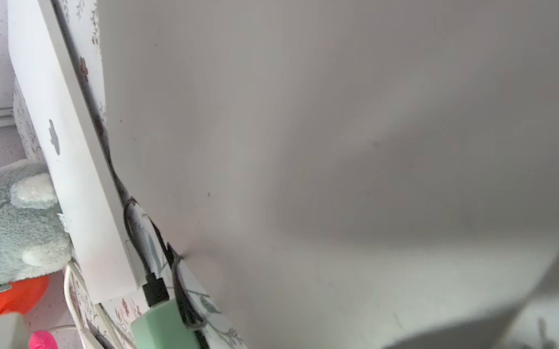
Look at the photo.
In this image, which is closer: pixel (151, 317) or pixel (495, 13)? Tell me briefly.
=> It looks like pixel (495, 13) is nearer.
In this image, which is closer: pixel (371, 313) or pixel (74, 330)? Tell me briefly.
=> It looks like pixel (371, 313) is nearer.
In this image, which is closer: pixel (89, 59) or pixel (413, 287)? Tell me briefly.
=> It looks like pixel (413, 287) is nearer.
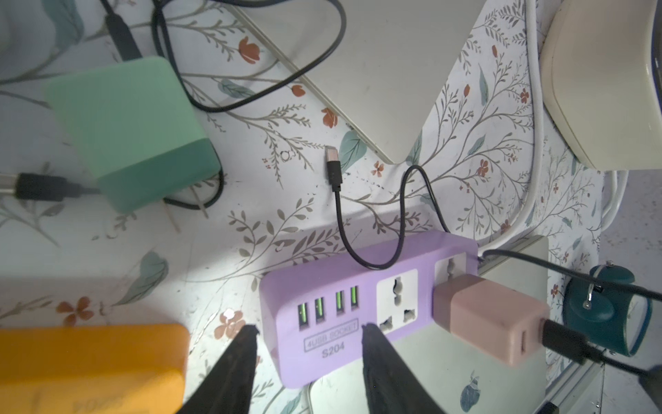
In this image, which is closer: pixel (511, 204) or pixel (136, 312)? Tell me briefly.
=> It looks like pixel (136, 312) is nearer.
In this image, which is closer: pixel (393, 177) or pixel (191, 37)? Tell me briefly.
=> It looks like pixel (191, 37) is nearer.
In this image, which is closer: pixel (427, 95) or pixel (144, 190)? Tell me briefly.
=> It looks like pixel (144, 190) is nearer.
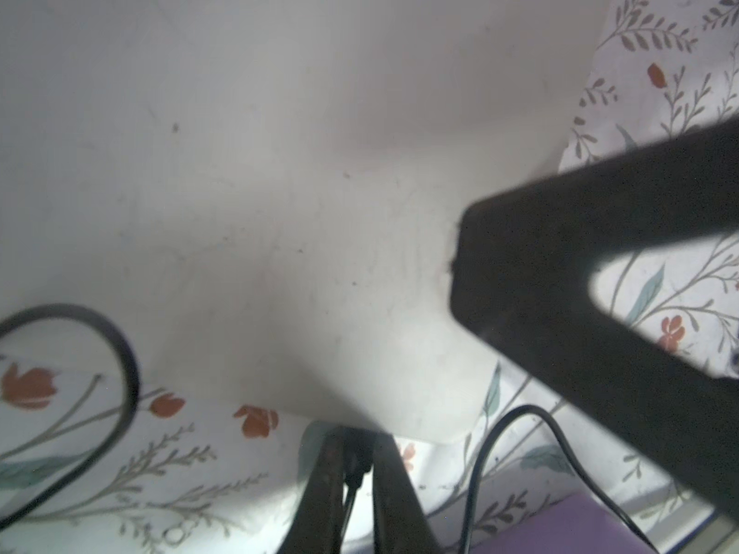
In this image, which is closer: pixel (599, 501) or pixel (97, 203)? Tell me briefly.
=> It looks like pixel (97, 203) is nearer.
